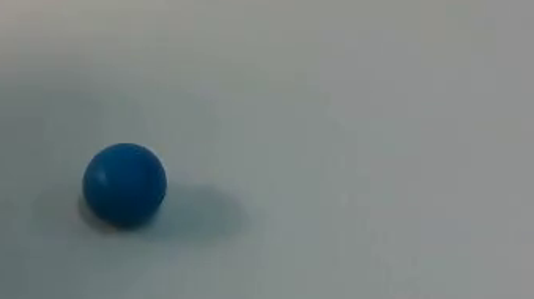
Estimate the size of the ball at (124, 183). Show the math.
Real size ≈ 4.6 cm
Edge pixels: (124, 143), (124, 230)
Size in pixels = 230 - 143 = 87 px
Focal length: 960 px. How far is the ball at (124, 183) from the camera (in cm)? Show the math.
Depth = focal length · real size / size in pixels = 960 · 4.6 / 87 = 50.8 cm
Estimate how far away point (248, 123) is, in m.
0.575
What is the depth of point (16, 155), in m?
0.554
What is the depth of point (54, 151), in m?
0.556
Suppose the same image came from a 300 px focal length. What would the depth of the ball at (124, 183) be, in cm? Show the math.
Depth = focal length · real size / size in pixels = 300 · 4.6 / 87 = 15.9 cm
